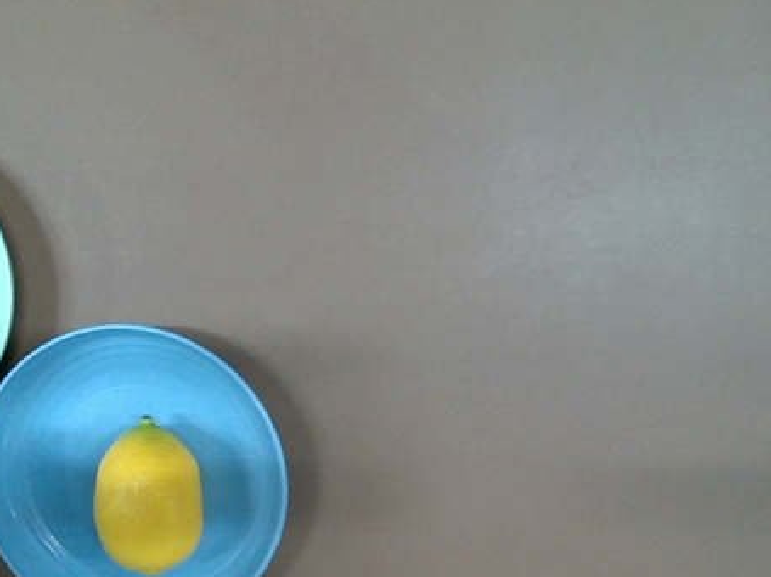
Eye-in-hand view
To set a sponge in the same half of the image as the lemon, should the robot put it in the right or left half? Left.
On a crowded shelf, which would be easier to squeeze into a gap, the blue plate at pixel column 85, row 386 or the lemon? The lemon.
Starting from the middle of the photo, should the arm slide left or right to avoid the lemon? Right.
